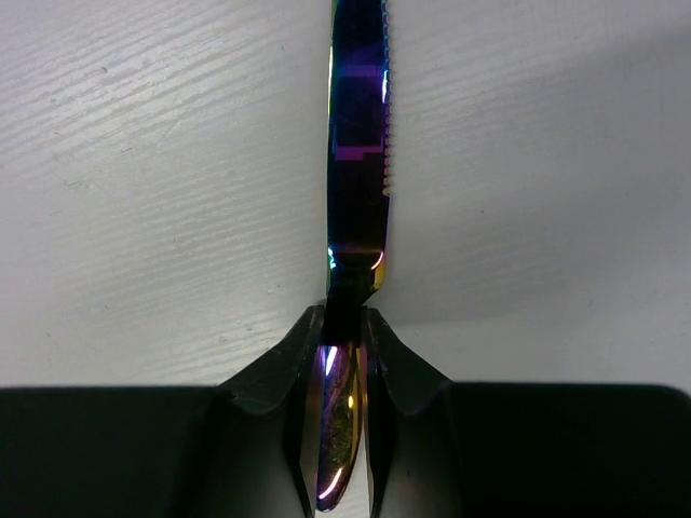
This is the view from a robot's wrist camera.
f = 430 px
<question>Which is nearer to us in this shot, the purple knife at (358, 162) or point (202, 326)? Answer in a sentence.</question>
<answer>Measured from the camera, the closer of the purple knife at (358, 162) and point (202, 326) is the purple knife at (358, 162).</answer>
<question>Measured from the camera, is the table at (162, 162) farther than point (245, 359)?</question>
<answer>No</answer>
<question>what's the real distance the purple knife at (358, 162) to the table at (162, 162)
In meters, please. Answer in a sentence.</question>
<answer>In the real scene, the purple knife at (358, 162) and the table at (162, 162) are separated by 0.063 m, point to point.</answer>
<question>Point (258, 365) — depth? In meters, please. Answer in a sentence.</question>
<answer>Along the camera's viewing axis, point (258, 365) is 0.092 m out.</answer>
